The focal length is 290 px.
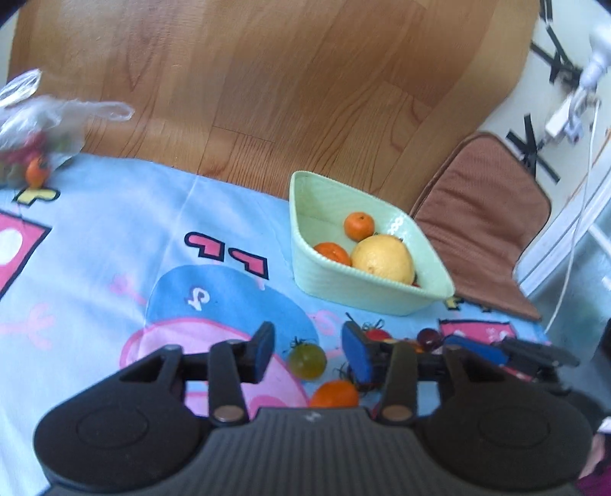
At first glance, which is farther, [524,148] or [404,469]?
[524,148]

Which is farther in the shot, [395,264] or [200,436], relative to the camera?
[395,264]

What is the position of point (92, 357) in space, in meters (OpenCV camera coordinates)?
(-0.133, 0.057, 0.125)

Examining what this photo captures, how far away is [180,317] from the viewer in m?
0.178

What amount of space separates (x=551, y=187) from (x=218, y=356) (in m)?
0.705

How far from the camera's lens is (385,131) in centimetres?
36.2

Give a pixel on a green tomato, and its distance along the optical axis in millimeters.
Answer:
(307,360), 178 millimeters

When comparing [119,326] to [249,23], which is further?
[249,23]

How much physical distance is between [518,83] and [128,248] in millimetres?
567

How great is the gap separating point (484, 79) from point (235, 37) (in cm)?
33.0

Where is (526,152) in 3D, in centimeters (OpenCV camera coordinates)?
(39.4, -20.4, 38.9)

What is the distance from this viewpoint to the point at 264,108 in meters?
0.321

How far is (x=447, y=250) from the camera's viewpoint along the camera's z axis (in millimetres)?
460

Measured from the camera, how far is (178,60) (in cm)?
25.4

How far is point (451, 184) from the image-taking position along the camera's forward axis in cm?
41.4

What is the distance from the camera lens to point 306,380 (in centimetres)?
18.3

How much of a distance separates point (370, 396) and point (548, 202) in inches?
24.12

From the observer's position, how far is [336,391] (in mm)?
163
